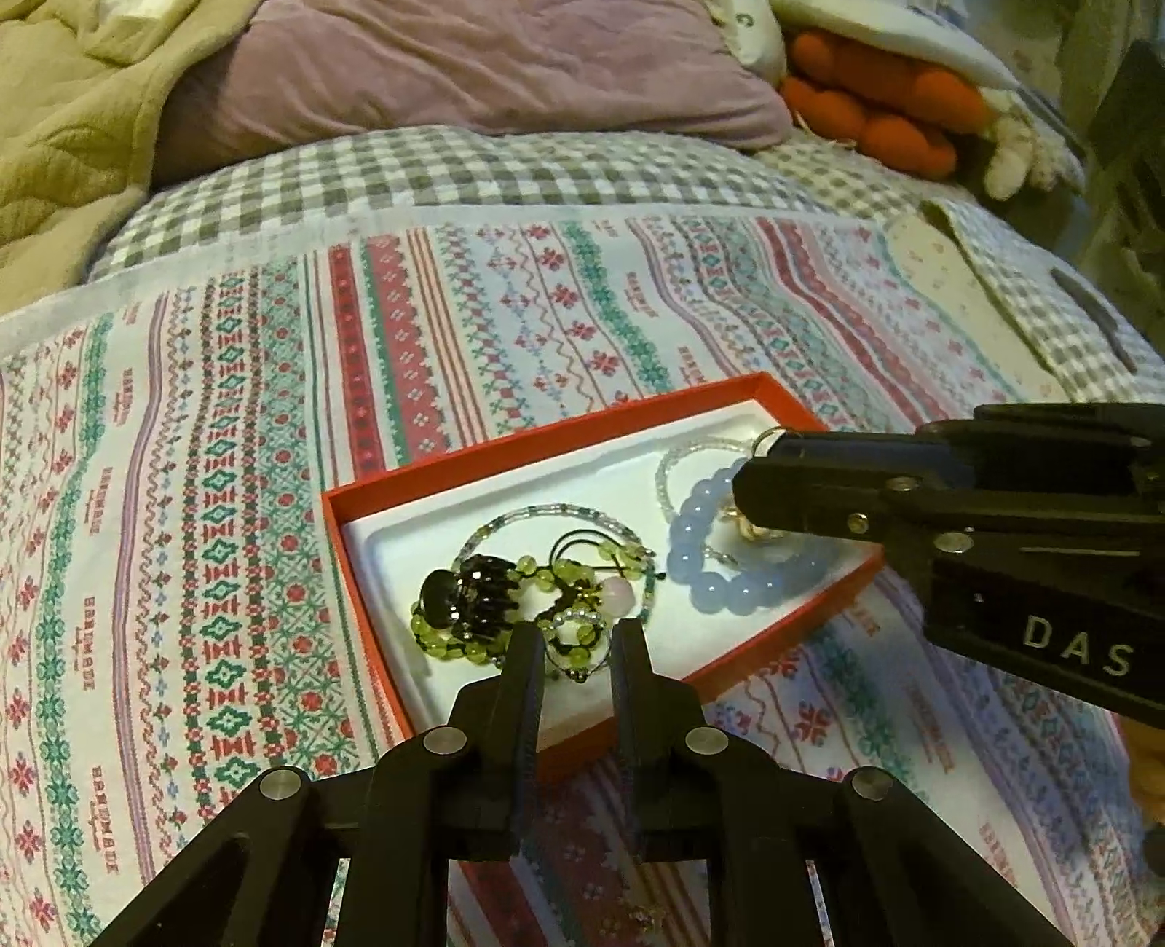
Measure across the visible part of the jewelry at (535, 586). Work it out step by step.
Real size ≈ 6.7 cm
Edge pixels: (437, 569), (651, 606)
Size in pixels = √((651 − 437)² + (606 − 569)²) = 217 px
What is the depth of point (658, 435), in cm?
20.2
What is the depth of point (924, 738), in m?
0.167
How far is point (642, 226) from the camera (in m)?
0.337
